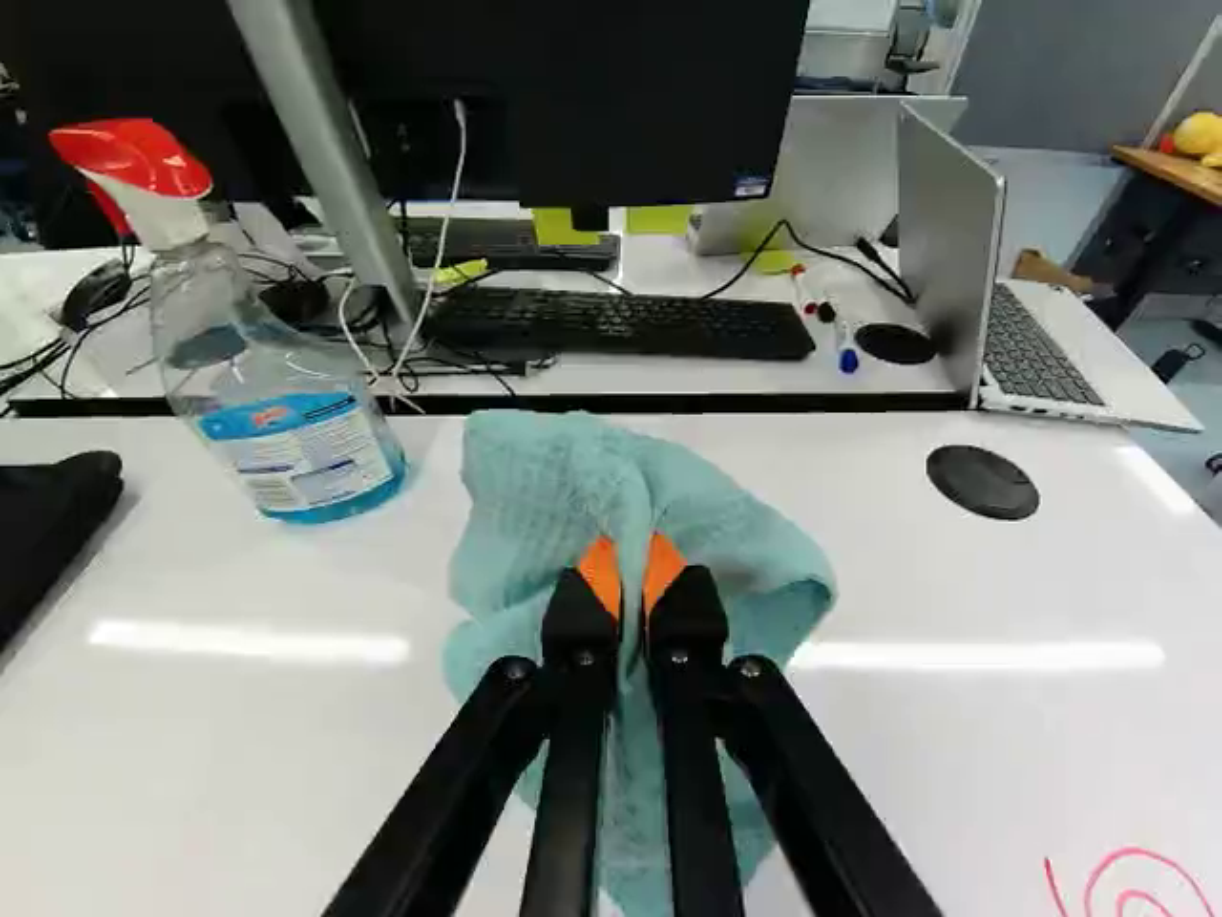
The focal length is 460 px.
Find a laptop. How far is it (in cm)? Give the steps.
Position in the image: (833, 180)
Opposite edges: (822, 96), (834, 244)
Size in pixels = √((834 - 822)² + (244 - 96)²) = 148 px
Actual size ≈ 21.6 cm
Distance = focal length · actual size / size in pixels = 460 · 21.6 / 148 = 67.1 cm
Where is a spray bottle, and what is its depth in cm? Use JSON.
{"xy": [277, 402], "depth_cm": 29.5}
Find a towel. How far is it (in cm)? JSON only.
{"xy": [554, 482], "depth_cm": 17.9}
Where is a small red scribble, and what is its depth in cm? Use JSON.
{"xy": [1114, 858], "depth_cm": 22.0}
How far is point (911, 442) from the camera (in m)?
0.439
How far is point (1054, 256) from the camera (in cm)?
203.0
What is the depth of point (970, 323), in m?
0.420
